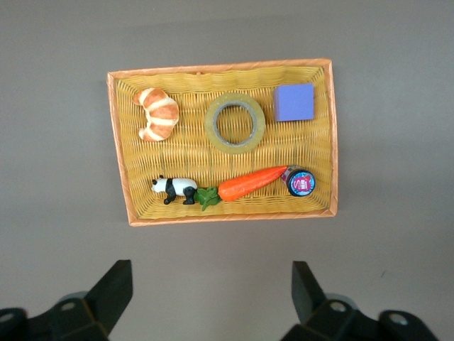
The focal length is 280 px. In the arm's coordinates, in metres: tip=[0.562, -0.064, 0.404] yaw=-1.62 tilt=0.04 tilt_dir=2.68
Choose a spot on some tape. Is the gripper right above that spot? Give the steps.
Tape: at (232, 99)
Where the gripper would land: (227, 180)
Gap right in the picture ≈ 0.013 m
Gap up in the picture ≈ 0.152 m
Picture right, in the arm's axes = (cos(yaw), sin(yaw)) = (cos(-1.62), sin(-1.62)) = (-0.049, -0.999)
Picture up, in the arm's axes = (-sin(yaw), cos(yaw)) = (0.999, -0.049)
Move = gap right · picture right + gap up · picture up = 0.013 · (-0.049, -0.999) + 0.152 · (0.999, -0.049) = (0.151, -0.020) m
Goal = tip + move = (0.562, -0.064) + (0.151, -0.020) = (0.713, -0.084) m
Length of the move = √(0.151² + (-0.020)²) = 0.152 m
Lined up (within 0.02 m)? 0.152 ≥ 0.02, so no
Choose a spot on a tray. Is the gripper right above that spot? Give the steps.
Tray: at (306, 143)
Where the gripper would land: (227, 180)
Gap right in the picture ≈ 0.158 m
Gap up in the picture ≈ 0.069 m
Picture right, in the arm's axes = (cos(yaw), sin(yaw)) = (cos(-1.62), sin(-1.62)) = (-0.049, -0.999)
Picture up, in the arm's axes = (-sin(yaw), cos(yaw)) = (0.999, -0.049)
Move = gap right · picture right + gap up · picture up = 0.158 · (-0.049, -0.999) + 0.069 · (0.999, -0.049) = (0.061, -0.161) m
Goal = tip + move = (0.562, -0.064) + (0.061, -0.161) = (0.623, -0.225) m
Length of the move = √(0.061² + (-0.161)²) = 0.172 m
Lined up (within 0.02 m)? 0.172 ≥ 0.02, so no
